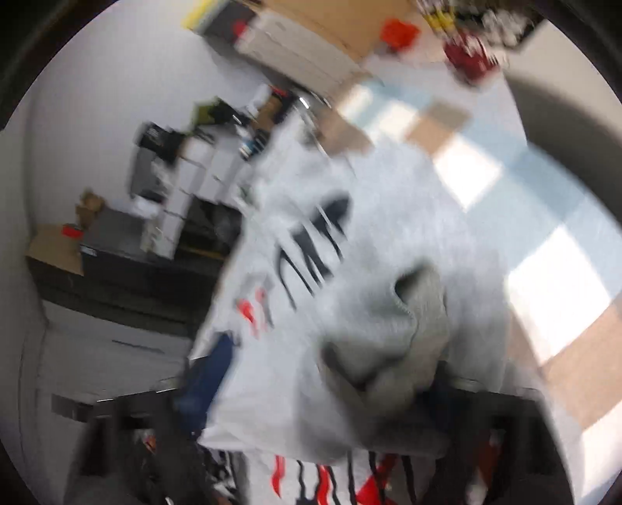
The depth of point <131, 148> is one hundred nineteen centimetres.
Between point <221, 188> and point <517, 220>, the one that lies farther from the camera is point <221, 188>.
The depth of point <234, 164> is one hundred twenty centimetres.
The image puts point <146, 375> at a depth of two hundred seventeen centimetres.
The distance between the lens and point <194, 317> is two hundred sixteen centimetres.
